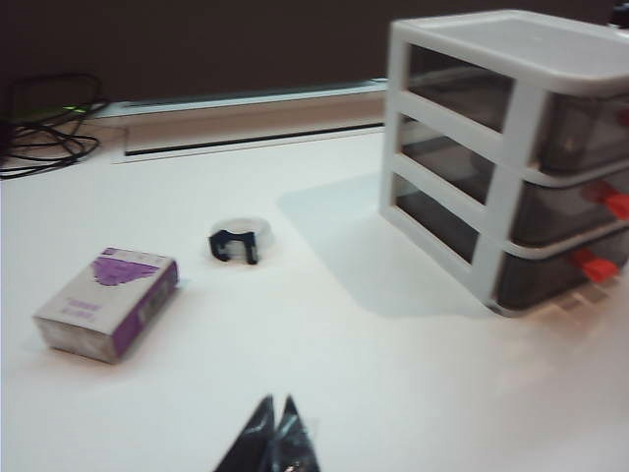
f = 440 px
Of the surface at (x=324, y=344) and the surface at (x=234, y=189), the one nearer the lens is the surface at (x=324, y=344).
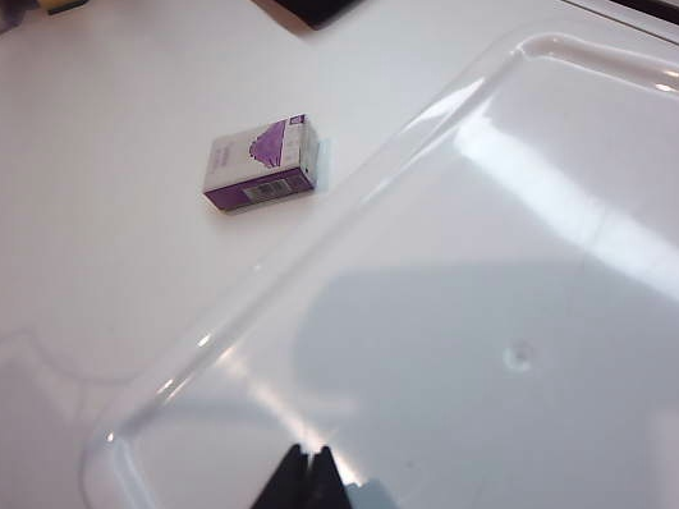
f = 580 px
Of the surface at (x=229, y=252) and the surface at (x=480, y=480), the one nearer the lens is the surface at (x=480, y=480).
